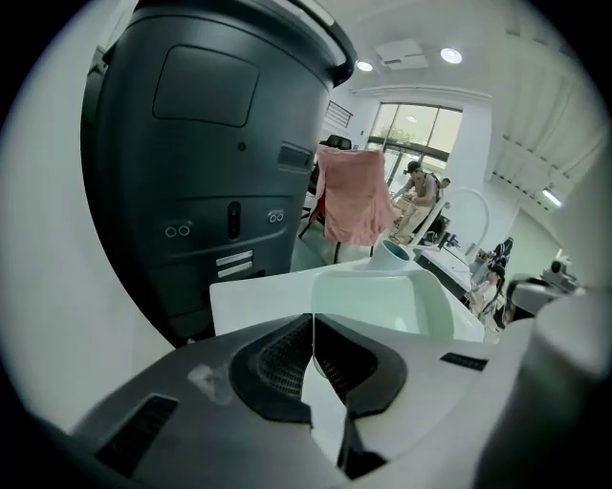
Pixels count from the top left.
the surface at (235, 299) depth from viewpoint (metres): 0.198
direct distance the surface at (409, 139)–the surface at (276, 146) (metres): 5.661
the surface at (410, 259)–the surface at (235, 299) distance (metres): 0.347
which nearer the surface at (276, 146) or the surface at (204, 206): surface at (204, 206)
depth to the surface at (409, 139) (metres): 3.510
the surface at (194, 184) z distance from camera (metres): 0.200
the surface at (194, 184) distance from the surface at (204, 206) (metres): 0.045
